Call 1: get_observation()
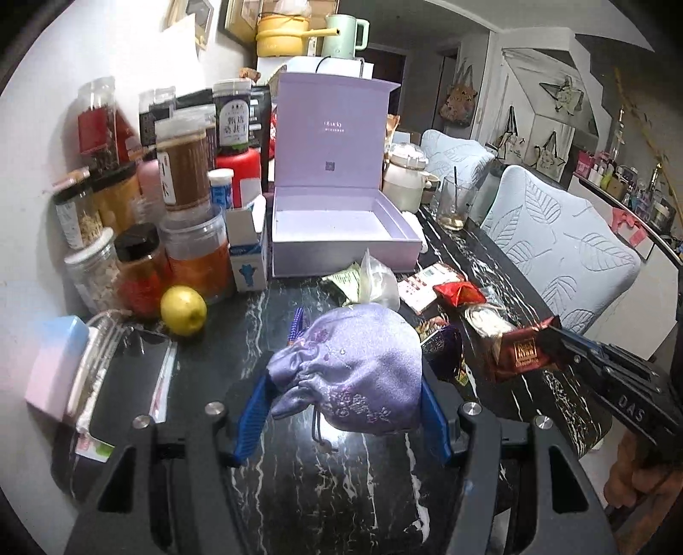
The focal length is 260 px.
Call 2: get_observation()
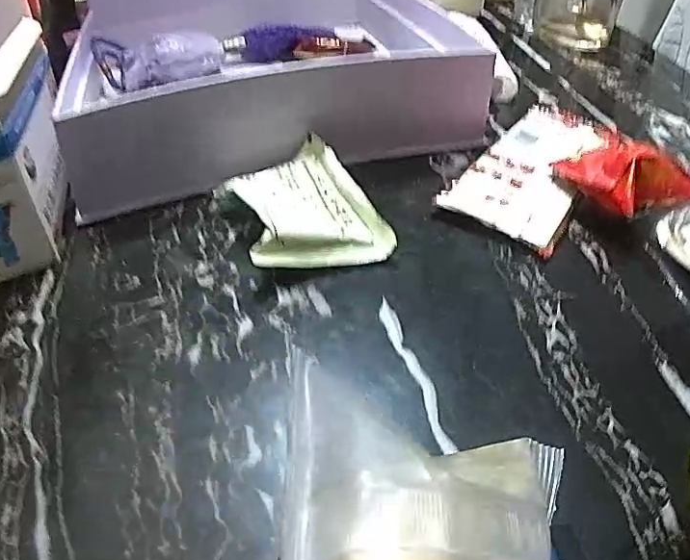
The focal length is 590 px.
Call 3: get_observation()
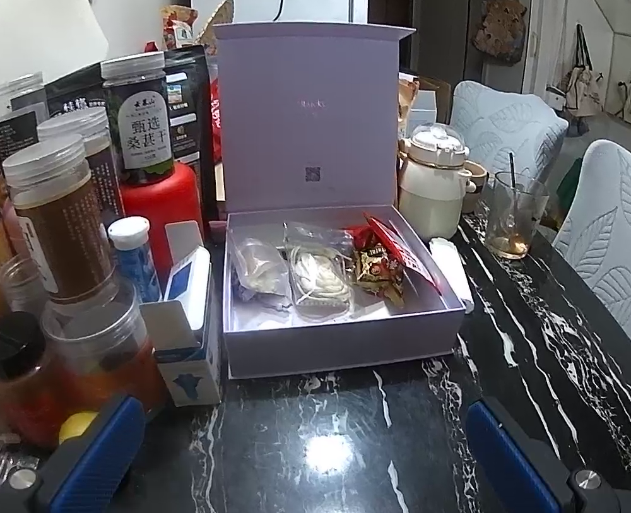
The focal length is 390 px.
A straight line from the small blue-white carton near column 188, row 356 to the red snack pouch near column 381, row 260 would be 22.5 centimetres long.
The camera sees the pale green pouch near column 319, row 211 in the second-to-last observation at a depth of 25.5 centimetres.
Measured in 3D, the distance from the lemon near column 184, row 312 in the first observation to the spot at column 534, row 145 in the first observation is 279.1 centimetres.
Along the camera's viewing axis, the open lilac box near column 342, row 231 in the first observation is 48.1 centimetres out.
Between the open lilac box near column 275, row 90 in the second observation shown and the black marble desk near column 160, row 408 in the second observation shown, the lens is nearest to the black marble desk.
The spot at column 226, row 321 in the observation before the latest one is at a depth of 22.2 centimetres.
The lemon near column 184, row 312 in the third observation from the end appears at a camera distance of 24.1 centimetres.
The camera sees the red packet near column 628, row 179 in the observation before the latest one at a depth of 25.1 centimetres.
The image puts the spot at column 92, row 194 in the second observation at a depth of 26.8 centimetres.
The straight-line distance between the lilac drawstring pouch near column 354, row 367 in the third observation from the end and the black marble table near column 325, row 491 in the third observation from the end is 15.7 centimetres.
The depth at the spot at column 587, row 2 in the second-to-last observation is 44.2 centimetres.
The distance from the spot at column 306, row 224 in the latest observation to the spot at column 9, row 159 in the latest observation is 36.6 centimetres.
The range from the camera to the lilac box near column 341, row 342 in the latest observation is 33.1 centimetres.
